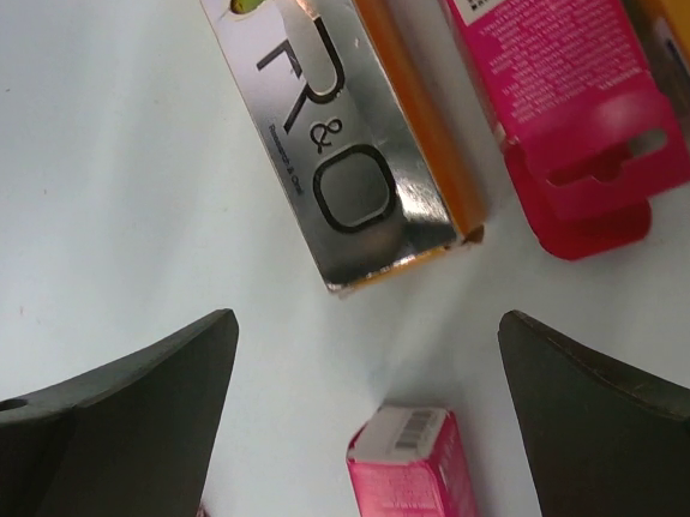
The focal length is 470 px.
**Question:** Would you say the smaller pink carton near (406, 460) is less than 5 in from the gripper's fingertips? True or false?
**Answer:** True.

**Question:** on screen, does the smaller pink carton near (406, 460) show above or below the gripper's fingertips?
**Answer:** Below.

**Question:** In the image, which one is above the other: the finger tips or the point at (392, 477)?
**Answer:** The finger tips.

